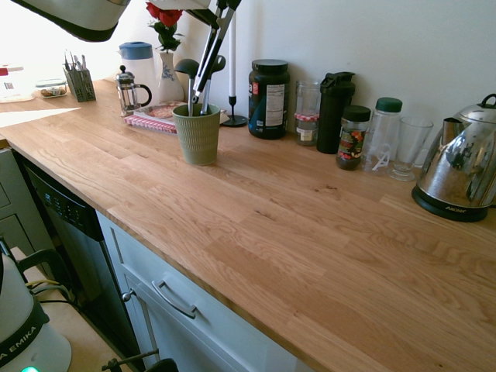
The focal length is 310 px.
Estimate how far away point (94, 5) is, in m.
0.477
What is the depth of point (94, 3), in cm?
47.6
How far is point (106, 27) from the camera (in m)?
0.503
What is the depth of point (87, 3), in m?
0.472
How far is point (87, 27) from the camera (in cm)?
49.9
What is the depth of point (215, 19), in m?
0.717
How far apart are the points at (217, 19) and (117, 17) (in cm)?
28.3
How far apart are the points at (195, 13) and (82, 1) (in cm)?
27.3
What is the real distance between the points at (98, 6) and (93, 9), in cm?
1.0
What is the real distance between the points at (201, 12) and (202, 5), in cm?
9.5
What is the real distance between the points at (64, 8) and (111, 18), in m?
0.066
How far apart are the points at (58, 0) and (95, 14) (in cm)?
5.2
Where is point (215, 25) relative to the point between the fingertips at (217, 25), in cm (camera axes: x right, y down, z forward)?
-0.2, 0.6, -1.2
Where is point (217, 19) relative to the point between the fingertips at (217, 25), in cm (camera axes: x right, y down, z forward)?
0.2, -0.5, -1.5
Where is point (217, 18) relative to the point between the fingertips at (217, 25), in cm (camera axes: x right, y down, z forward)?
0.2, -0.6, -1.6
